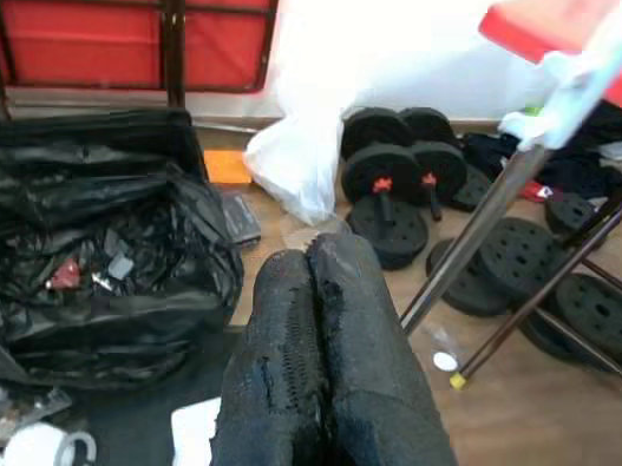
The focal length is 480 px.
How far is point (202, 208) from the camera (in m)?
0.845
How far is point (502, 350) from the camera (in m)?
1.044
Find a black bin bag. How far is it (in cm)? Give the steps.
Pixel: (73, 262)
Edge pixels: (72, 118), (72, 386)
Size in pixels = 386 - 118 = 268 px
True size ≈ 45.9 cm
Distance from the camera = focal length · true size / size in pixels = 480 · 45.9 / 268 = 82.2 cm
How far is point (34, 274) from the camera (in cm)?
86.4
